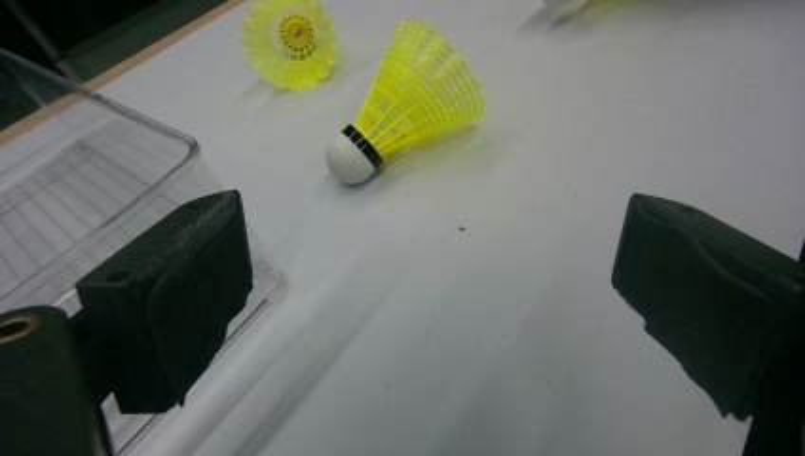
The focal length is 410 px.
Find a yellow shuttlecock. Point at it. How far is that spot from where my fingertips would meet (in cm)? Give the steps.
Where the fingertips would meet: at (439, 251), depth ≈ 11.2 cm
Yellow shuttlecock: at (289, 35), depth ≈ 29.2 cm
Forward = object depth - fingertip depth = 29.2 - 11.2 = 18.0 cm
Right of the fingertips ≈ -9.0 cm
Down from the fingertips ≈ -14.4 cm
Straight-line distance = √(forward² + right² + down²) = √(18.0² + (-9.0)² + (-14.4)²) = 24.7 cm
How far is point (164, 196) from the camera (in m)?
0.12
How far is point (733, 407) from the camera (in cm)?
6.5
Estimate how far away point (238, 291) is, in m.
0.09
